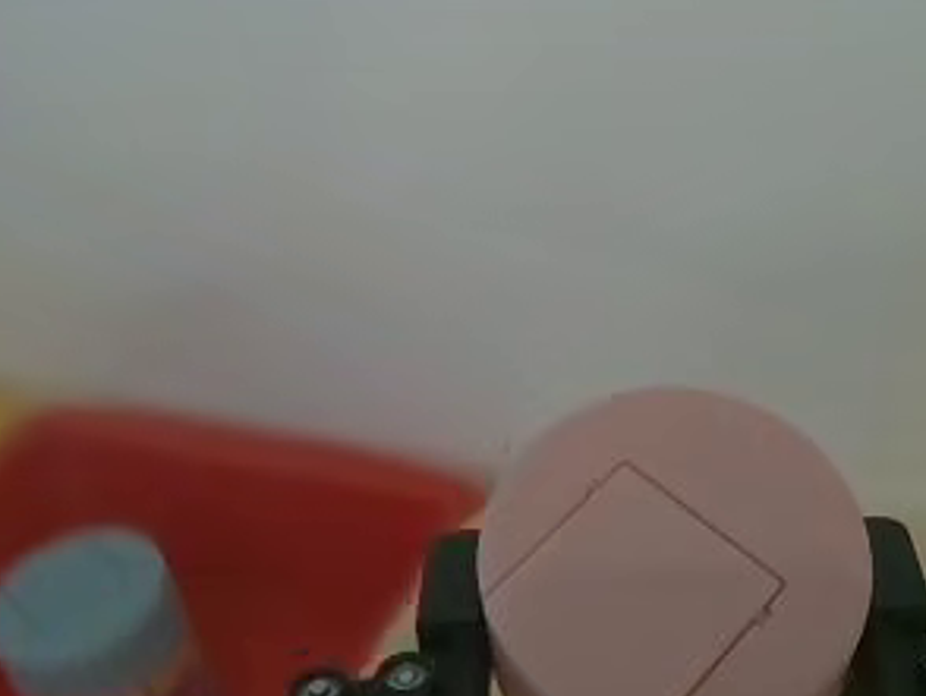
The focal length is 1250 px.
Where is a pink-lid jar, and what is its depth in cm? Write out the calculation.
Position in the image: (669, 546)
Edges: (485, 617), (868, 597)
Size in pixels = sqrt((868 - 485)^2 + (617 - 597)^2) = 384 px
Real size ≈ 4.6 cm
Distance = focal length * real size / size in pixels = 1250 * 4.6 / 384 = 15.0 cm
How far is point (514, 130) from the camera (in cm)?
33.5
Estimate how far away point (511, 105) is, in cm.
33.0
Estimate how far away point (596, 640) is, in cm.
14.8
